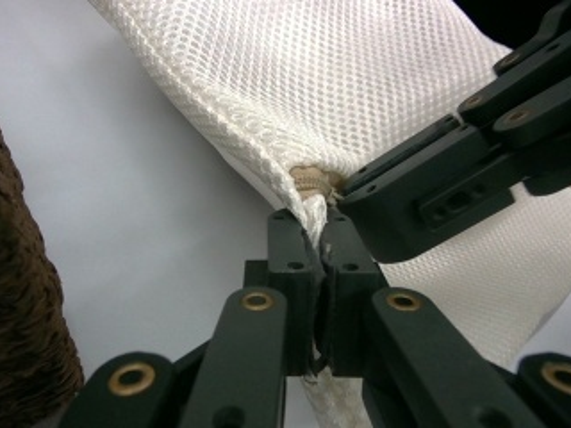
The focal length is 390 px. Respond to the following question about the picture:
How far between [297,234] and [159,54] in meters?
0.108

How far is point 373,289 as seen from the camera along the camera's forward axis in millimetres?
78

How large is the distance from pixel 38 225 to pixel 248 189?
98mm

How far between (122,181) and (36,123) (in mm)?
55

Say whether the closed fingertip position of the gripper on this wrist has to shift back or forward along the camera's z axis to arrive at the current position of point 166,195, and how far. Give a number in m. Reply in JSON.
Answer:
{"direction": "forward", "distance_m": 0.072}

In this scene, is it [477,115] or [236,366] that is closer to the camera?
[236,366]

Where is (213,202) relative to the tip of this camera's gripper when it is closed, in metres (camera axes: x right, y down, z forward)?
(-0.042, -0.013, 0.078)

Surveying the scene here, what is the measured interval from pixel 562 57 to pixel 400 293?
90 millimetres

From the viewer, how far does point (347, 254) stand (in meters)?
0.085

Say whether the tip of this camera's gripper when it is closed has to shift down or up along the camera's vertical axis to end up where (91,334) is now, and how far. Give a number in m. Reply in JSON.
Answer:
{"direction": "down", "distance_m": 0.034}

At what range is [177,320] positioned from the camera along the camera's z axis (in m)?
0.146

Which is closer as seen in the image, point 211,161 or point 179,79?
point 179,79

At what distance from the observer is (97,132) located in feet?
0.648

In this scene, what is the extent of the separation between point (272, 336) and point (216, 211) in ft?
0.434

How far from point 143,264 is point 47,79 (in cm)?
13.6

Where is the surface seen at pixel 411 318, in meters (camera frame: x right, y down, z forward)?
(0.021, 0.018, 0.066)

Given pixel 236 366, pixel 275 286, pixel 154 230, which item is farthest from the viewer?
pixel 154 230

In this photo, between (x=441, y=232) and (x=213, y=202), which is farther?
(x=213, y=202)

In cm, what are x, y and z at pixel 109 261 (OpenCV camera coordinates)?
(-7.0, 1.9, 15.3)

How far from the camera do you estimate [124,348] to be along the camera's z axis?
0.133m

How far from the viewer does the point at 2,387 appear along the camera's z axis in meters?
0.087

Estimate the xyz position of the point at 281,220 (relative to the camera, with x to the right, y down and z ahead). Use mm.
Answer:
(-1, 2, 102)

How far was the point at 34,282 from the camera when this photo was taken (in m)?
0.073

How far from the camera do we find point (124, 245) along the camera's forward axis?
159 millimetres

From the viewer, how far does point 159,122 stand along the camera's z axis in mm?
220

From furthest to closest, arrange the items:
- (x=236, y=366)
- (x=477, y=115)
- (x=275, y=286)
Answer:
1. (x=477, y=115)
2. (x=275, y=286)
3. (x=236, y=366)

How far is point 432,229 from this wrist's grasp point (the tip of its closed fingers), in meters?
0.041
